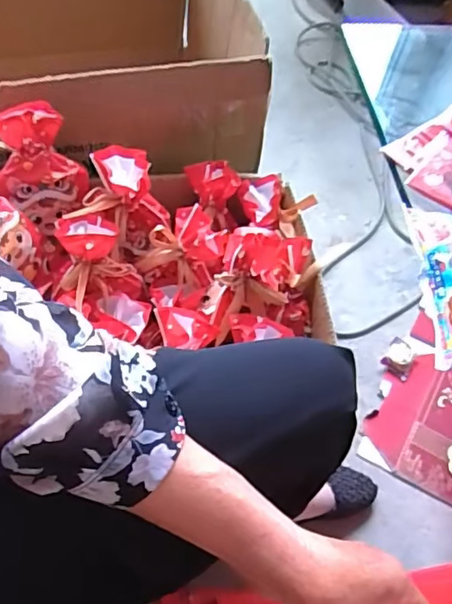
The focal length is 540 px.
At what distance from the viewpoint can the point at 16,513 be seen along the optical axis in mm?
366

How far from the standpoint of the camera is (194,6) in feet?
2.90

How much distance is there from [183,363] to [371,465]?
0.59 m

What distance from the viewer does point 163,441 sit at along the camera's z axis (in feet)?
0.91

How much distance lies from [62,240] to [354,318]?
23.75 inches

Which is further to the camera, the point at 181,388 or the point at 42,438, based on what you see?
the point at 181,388

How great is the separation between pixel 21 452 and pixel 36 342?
2.18 inches

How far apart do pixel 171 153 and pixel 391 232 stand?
55.4 cm

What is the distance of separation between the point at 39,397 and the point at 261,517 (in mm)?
136

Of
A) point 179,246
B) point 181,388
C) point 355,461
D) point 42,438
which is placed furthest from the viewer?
point 355,461

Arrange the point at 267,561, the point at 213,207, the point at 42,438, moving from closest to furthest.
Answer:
the point at 42,438, the point at 267,561, the point at 213,207

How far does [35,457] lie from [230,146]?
1.874 feet

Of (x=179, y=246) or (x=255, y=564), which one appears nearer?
(x=255, y=564)

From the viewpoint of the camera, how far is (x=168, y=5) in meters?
0.93

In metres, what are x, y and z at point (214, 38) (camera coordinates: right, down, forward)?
(-0.021, -0.349, 0.805)

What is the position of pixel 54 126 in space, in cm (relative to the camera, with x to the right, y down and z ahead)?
(-18.8, -18.3, 60.3)

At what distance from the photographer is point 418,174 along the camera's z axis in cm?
48.1

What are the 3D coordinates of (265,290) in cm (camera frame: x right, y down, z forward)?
(3.8, -0.8, 57.7)

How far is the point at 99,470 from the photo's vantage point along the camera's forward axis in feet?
0.87

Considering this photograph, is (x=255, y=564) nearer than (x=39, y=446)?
No

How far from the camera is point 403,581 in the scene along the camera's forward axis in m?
0.31

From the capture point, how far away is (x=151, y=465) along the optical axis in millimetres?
271

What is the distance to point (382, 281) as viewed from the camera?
1.06 metres
